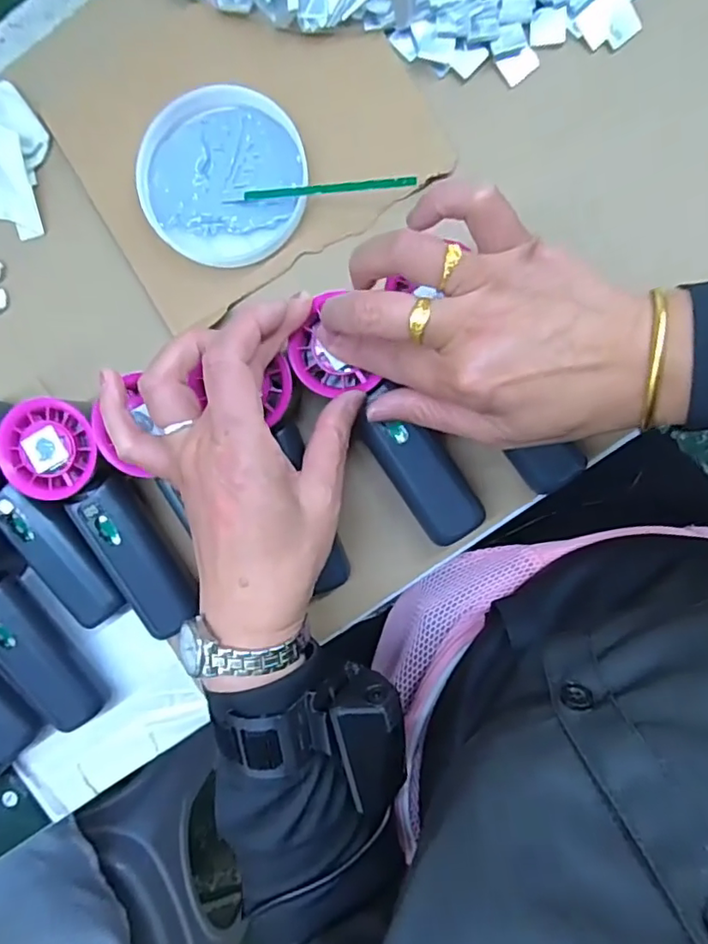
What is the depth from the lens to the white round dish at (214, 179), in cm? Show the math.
Edge pixels: (221, 84), (221, 268)
Actual size parallel to the image plane ≈ 11.2 cm
Apparent size = 268 - 84 = 184 px
Focal length ≈ 570 px
Depth = focal length · actual size / apparent size = 570 · 11.2 / 184 = 34.7 cm
